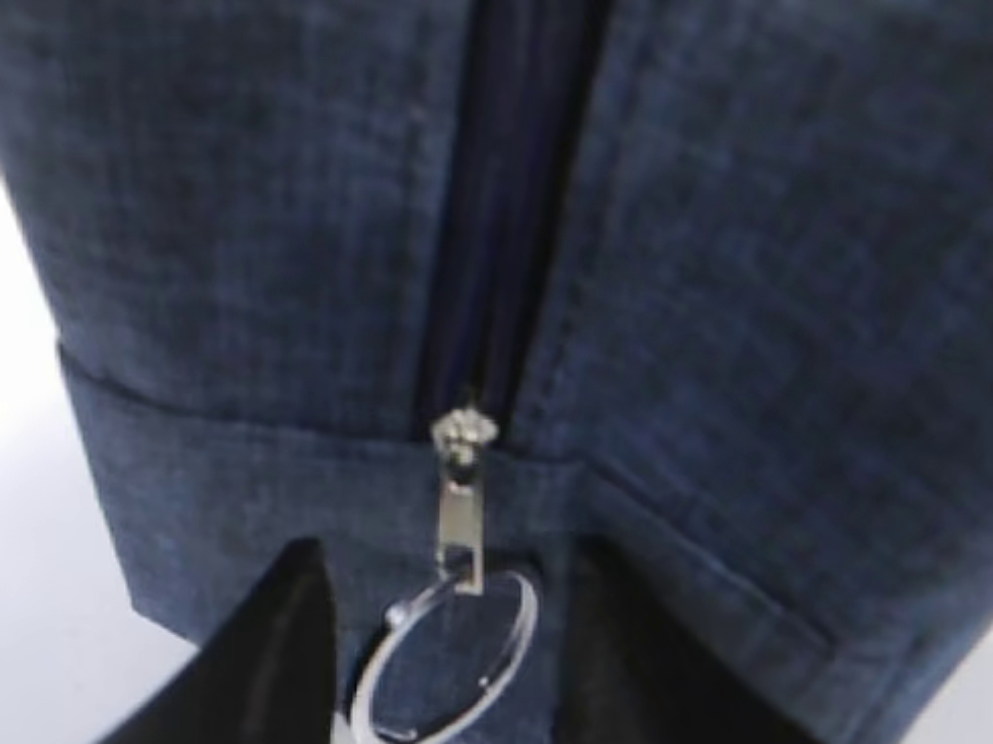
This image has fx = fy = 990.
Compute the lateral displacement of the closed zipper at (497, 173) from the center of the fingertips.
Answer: Right 0.5 centimetres.
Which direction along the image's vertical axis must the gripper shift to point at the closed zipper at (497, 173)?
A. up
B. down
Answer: A
